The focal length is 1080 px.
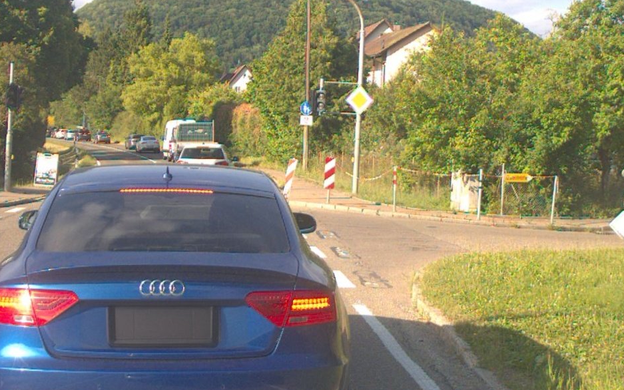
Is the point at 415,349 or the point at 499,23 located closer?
the point at 415,349

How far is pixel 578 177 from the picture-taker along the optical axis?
2847 cm

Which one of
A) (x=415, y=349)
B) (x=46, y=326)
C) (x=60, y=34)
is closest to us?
(x=46, y=326)

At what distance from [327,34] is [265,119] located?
683 cm

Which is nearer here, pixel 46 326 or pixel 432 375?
pixel 46 326

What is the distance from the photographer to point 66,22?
69.6m

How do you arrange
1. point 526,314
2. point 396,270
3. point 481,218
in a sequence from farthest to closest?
point 481,218 → point 396,270 → point 526,314

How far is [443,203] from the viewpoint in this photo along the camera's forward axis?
28.2 meters

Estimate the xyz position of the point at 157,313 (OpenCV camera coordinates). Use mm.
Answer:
(-688, 505, 4790)

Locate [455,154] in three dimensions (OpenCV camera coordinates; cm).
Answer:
(365, -100, 2750)

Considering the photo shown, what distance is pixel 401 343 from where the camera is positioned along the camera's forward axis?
853cm

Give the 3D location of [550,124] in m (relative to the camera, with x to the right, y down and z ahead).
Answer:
(5.93, -1.67, 27.00)

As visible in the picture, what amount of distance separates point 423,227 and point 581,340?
1366 cm

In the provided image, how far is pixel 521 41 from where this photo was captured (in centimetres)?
2880

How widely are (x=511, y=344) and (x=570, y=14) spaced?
22345 mm

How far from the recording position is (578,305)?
10.2 metres

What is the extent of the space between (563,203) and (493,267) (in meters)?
15.9

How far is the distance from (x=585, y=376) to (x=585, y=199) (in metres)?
22.4

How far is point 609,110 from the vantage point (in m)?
27.2

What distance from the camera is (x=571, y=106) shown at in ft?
88.0

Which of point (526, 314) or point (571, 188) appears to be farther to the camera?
point (571, 188)

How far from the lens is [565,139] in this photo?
1067 inches

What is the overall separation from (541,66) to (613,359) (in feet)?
71.3
